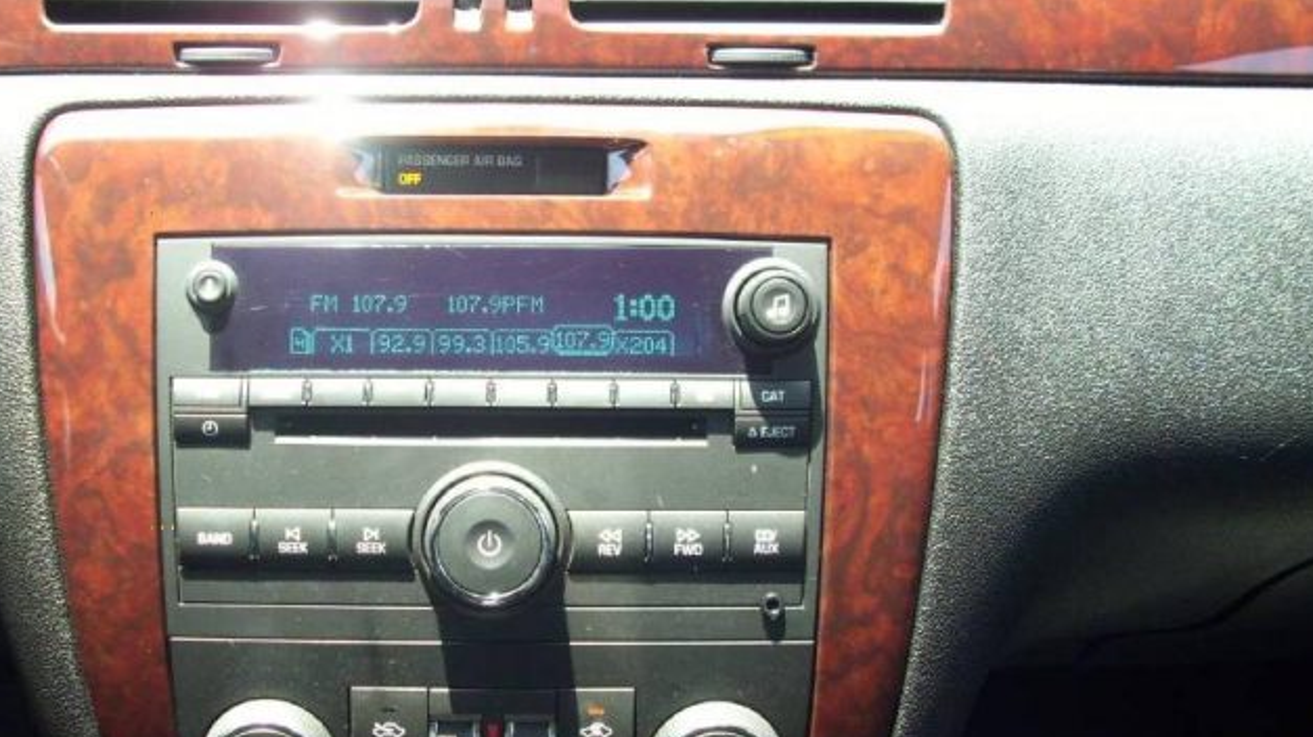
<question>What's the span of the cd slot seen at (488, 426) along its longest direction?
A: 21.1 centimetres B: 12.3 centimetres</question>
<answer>B: 12.3 centimetres</answer>
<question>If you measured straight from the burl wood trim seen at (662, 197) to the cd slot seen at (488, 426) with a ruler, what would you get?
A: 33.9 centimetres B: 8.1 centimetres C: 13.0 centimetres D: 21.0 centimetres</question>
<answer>B: 8.1 centimetres</answer>
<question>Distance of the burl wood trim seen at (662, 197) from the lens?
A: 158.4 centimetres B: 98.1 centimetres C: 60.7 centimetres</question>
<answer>C: 60.7 centimetres</answer>
